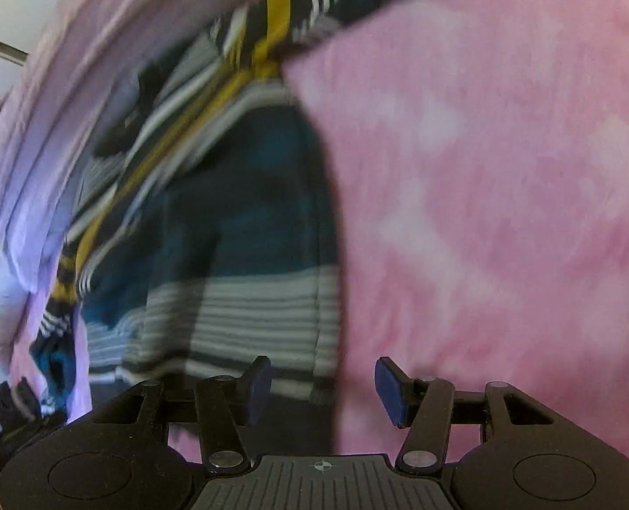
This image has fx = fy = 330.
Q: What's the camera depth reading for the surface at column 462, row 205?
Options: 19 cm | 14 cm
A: 19 cm
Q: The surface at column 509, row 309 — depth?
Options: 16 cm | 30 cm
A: 16 cm
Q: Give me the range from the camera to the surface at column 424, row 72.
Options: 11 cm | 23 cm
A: 23 cm
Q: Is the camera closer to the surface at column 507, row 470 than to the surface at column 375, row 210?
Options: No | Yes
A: Yes
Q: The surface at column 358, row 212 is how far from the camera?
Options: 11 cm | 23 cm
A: 23 cm
